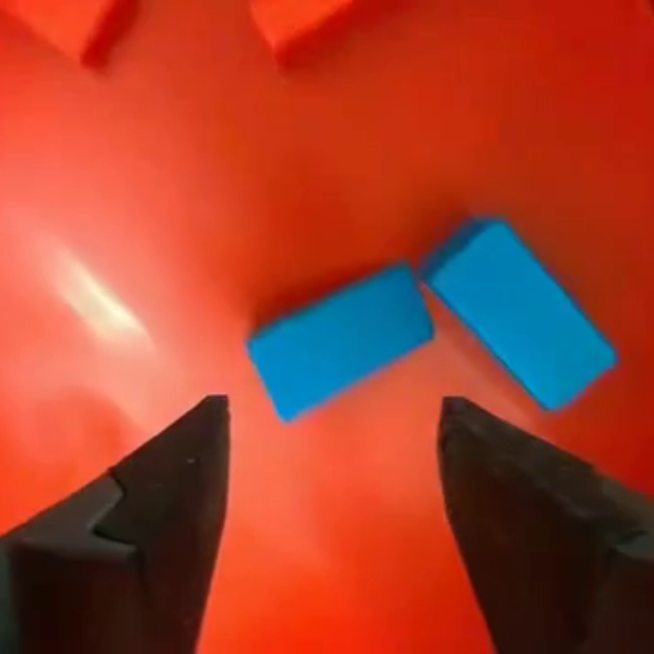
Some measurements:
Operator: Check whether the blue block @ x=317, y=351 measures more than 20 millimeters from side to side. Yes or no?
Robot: yes
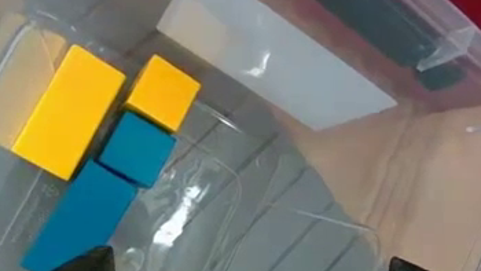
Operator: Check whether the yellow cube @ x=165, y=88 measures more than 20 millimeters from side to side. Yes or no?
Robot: yes
